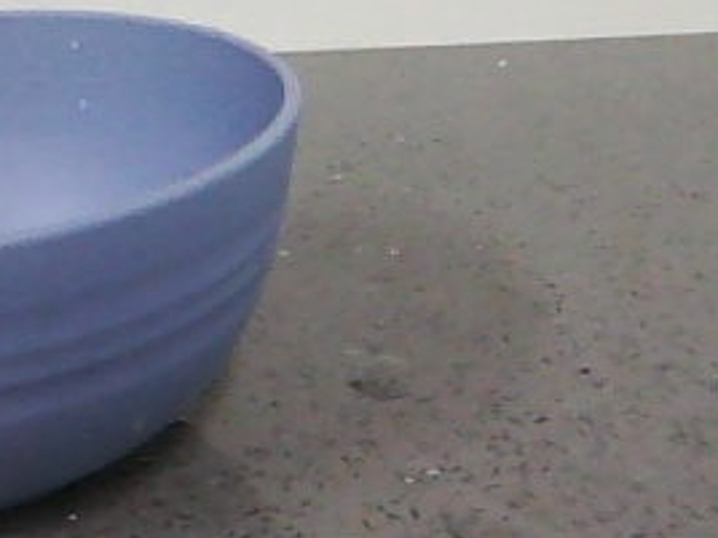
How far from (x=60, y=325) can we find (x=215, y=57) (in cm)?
11.5

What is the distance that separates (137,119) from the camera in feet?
1.03

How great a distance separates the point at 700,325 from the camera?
0.33 metres

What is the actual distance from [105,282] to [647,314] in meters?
0.17

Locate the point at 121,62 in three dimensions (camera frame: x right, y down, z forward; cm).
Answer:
(-5.7, -4.9, 31.2)

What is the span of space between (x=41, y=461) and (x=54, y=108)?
125mm

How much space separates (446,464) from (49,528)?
0.08 meters

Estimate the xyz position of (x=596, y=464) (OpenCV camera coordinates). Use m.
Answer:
(0.048, 0.040, 0.268)

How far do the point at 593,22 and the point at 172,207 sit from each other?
0.40 metres

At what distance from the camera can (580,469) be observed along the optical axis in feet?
0.87

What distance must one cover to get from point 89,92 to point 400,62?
0.24 meters

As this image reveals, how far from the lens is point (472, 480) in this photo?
26.3 cm

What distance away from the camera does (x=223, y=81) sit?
29.7 cm

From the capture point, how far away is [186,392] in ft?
0.78

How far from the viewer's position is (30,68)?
12.46 inches

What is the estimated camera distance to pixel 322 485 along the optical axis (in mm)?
260

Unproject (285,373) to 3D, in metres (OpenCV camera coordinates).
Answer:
(-0.017, 0.024, 0.302)

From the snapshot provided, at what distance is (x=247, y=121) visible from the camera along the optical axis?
0.29m
